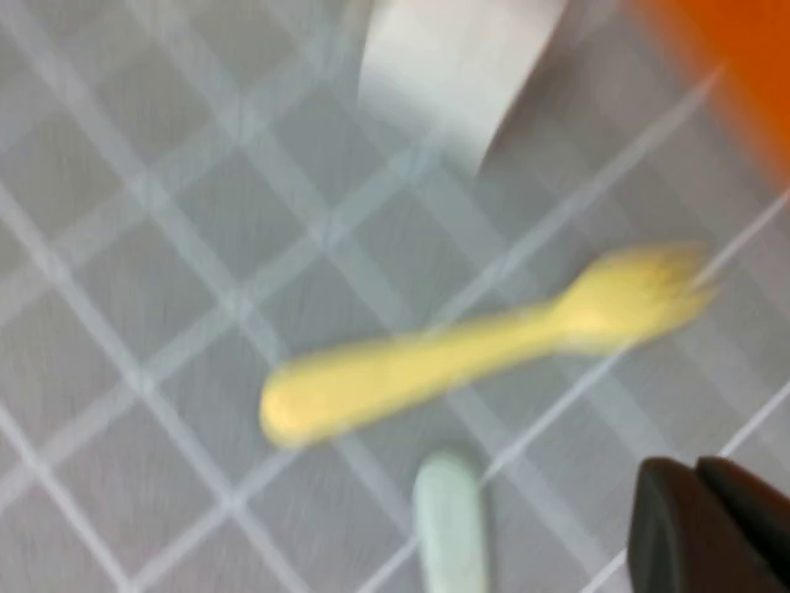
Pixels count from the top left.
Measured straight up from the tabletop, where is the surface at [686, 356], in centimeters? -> Its height is 0.0cm.
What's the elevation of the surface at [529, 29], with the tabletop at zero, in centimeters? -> Its height is 4.2cm.
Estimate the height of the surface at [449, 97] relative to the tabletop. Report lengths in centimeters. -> It's 2.3cm up.
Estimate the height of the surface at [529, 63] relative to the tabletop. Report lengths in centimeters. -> It's 3.7cm up.
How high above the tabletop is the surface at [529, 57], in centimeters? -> It's 3.8cm up.
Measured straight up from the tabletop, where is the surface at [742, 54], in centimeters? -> It's 2.3cm up.
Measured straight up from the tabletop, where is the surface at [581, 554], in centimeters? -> It's 0.0cm up.
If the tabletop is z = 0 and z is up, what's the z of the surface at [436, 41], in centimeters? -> It's 3.3cm up.
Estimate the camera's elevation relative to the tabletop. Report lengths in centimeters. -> It's 25.0cm up.
